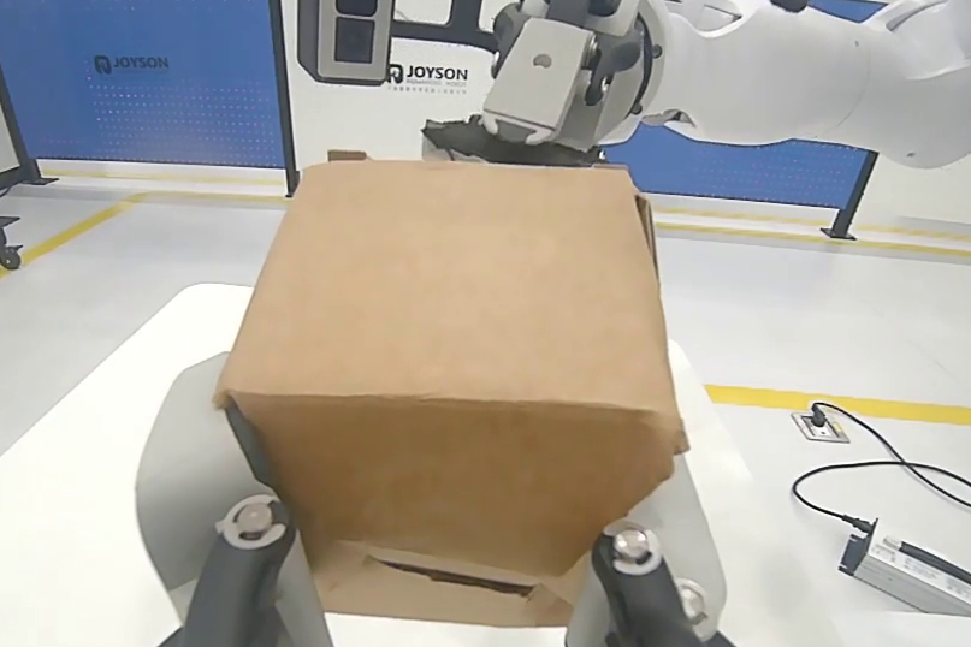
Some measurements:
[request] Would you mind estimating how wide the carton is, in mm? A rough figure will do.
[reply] I'd say 69 millimetres.
